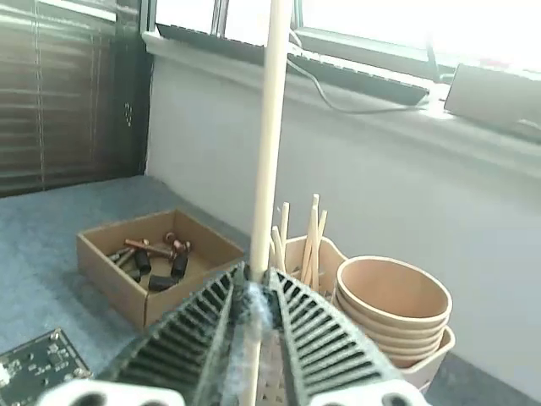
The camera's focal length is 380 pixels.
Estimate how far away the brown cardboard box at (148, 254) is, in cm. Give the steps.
True size ≈ 15.9 cm
Edge pixels: (101, 289), (195, 220)
Size in pixels = sqrt((195 - 101)^2 + (289 - 220)^2) = 117 px
Depth = focal length * true size / size in pixels = 380 * 15.9 / 117 = 51.6 cm
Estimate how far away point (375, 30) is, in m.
0.857
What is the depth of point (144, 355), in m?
0.084
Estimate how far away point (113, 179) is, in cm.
75.5
